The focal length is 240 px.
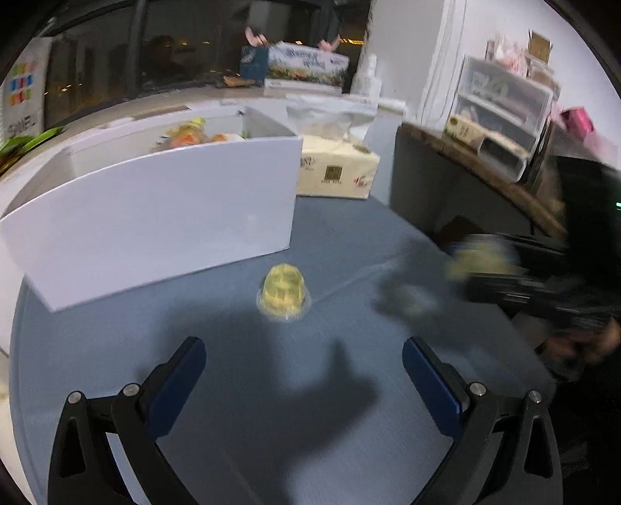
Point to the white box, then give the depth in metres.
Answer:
[155, 218], 0.149 metres

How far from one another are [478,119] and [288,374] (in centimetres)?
86.8

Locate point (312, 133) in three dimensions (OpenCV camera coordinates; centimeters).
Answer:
(0.9, -18.7, 29.1)

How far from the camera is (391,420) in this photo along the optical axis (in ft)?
0.46

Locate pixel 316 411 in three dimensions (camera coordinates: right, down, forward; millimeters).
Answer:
(7, 96, 140)

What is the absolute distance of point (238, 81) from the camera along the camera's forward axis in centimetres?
47.5

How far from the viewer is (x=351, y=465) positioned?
0.11 metres

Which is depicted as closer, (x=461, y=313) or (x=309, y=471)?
(x=309, y=471)

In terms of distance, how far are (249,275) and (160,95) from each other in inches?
25.38

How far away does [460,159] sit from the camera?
1.350 feet

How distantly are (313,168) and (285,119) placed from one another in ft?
0.50

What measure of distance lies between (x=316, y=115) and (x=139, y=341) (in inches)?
12.51

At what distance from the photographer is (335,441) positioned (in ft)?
0.41

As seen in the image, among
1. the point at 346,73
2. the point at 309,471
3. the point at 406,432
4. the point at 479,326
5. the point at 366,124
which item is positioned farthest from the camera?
the point at 346,73

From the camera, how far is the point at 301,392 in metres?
0.15

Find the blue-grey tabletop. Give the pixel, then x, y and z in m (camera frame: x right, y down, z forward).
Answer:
[241, 435], at (-0.041, 0.105, 0.120)

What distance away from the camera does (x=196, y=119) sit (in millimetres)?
223

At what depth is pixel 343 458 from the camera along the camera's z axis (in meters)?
0.12

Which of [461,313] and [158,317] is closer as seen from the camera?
[158,317]

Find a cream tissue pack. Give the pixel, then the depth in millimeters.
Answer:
(338, 173), 306 millimeters
